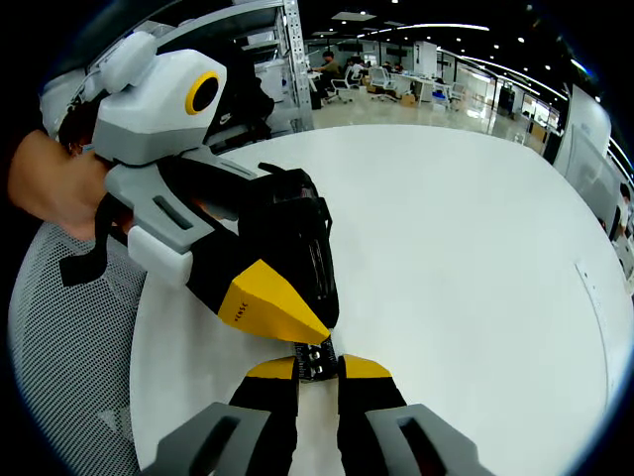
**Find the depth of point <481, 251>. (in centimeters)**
15.8 cm.

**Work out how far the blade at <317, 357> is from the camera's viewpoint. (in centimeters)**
10.8 cm.

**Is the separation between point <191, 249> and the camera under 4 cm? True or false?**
False.

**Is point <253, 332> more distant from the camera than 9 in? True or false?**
False.

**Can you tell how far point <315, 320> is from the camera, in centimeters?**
9.7 cm.

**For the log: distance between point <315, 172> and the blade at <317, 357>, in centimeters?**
23.1 cm.

